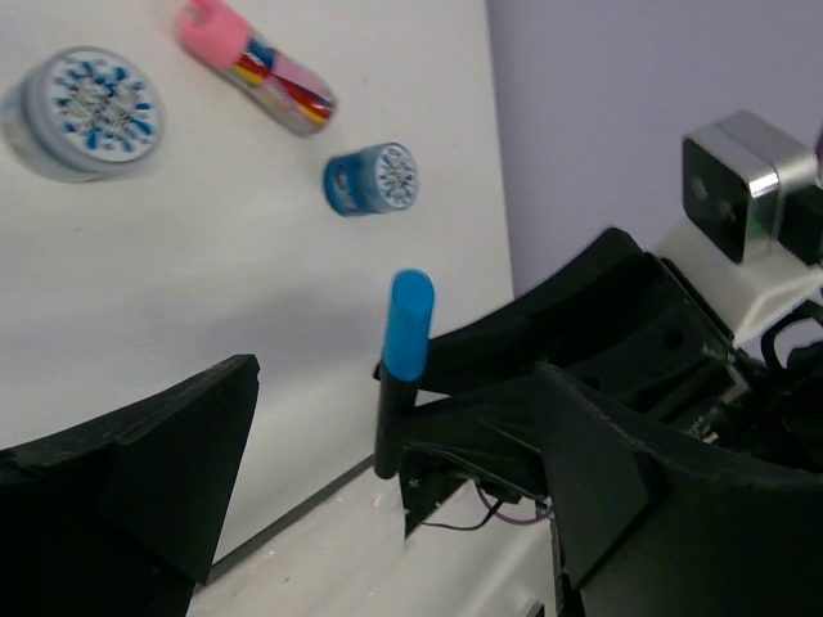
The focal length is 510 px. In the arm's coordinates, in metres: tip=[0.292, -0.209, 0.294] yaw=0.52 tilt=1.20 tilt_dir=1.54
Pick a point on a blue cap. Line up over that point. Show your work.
Blue cap: pixel (404, 346)
Going straight down, the gripper lands at: (49, 345)
Error right in the image ~ 0.025 m
Error up in the image ~ 0.006 m
Image right, in the arm's axes = (cos(yaw), sin(yaw)) = (cos(0.52), sin(0.52)) = (0.868, 0.497)
Image up, in the arm's axes = (-sin(yaw), cos(yaw)) = (-0.497, 0.868)
Move = error right * image right + error up * image up = 0.025 * (0.868, 0.497) + 0.006 * (-0.497, 0.868) = (0.019, 0.018) m
Goal = tip + move = (0.292, -0.209) + (0.019, 0.018) = (0.311, -0.191) m
Length of the move = sqrt(0.019**2 + 0.018**2) = 0.026 m
Already lined up (within 0.02 m)? 0.026 >= 0.02, so no
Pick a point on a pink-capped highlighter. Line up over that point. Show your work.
Pink-capped highlighter: pixel (215, 35)
Going straight down, the gripper lands at: (49, 345)
Error right in the image ~ 0.082 m
Error up in the image ~ 0.223 m
Image right, in the arm's axes = (cos(yaw), sin(yaw)) = (cos(0.52), sin(0.52)) = (0.868, 0.497)
Image up, in the arm's axes = (-sin(yaw), cos(yaw)) = (-0.497, 0.868)
Move = error right * image right + error up * image up = 0.082 * (0.868, 0.497) + 0.223 * (-0.497, 0.868) = (-0.040, 0.234) m
Goal = tip + move = (0.292, -0.209) + (-0.040, 0.234) = (0.252, 0.025) m
Length of the move = sqrt((-0.040)**2 + 0.234**2) = 0.237 m
Already lined up (within 0.02 m)? 0.237 >= 0.02, so no
